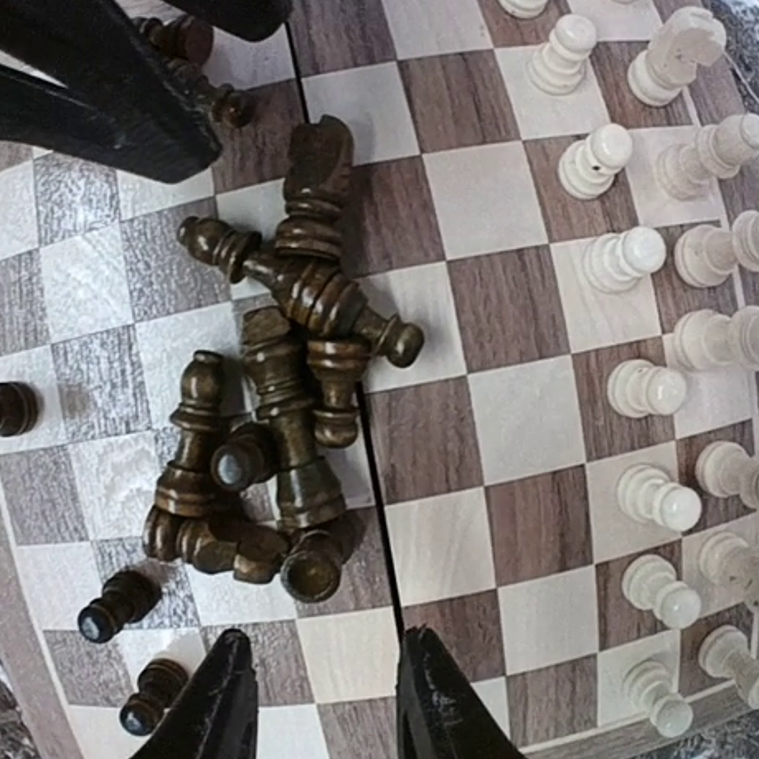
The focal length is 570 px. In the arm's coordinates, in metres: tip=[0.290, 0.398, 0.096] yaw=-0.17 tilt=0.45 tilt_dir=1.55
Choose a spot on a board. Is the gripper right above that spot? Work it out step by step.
Board: at (495, 447)
Going straight down, the gripper lands at: (335, 598)
Offset right in the image ≈ 0.041 m
Offset up in the image ≈ 0.030 m
Image right, in the arm's axes = (cos(yaw), sin(yaw)) = (cos(-0.17), sin(-0.17)) = (0.986, -0.169)
Image up, in the arm's axes = (-sin(yaw), cos(yaw)) = (0.169, 0.986)
Move = offset right * image right + offset up * image up = 0.041 * (0.986, -0.169) + 0.030 * (0.169, 0.986) = (0.045, 0.023) m
New position = tip + move = (0.290, 0.398) + (0.045, 0.023) = (0.335, 0.421) m
Distance to move = sqrt(0.045^2 + 0.023^2) = 0.051 m
Lined up (within 0.02 m)? 0.051 >= 0.02, so no
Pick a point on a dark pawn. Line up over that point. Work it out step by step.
Dark pawn: at (4, 411)
Going straight down, the gripper lands at: (335, 598)
Offset right in the image ≈ -0.096 m
Offset up in the image ≈ 0.040 m
Image right, in the arm's axes = (cos(yaw), sin(yaw)) = (cos(-0.17), sin(-0.17)) = (0.986, -0.169)
Image up, in the arm's axes = (-sin(yaw), cos(yaw)) = (0.169, 0.986)
Move = offset right * image right + offset up * image up = -0.096 * (0.986, -0.169) + 0.040 * (0.169, 0.986) = (-0.088, 0.056) m
New position = tip + move = (0.290, 0.398) + (-0.088, 0.056) = (0.202, 0.454) m
Distance to move = sqrt((-0.088)^2 + 0.056^2) = 0.104 m
Already lined up (within 0.02 m)? 0.104 >= 0.02, so no
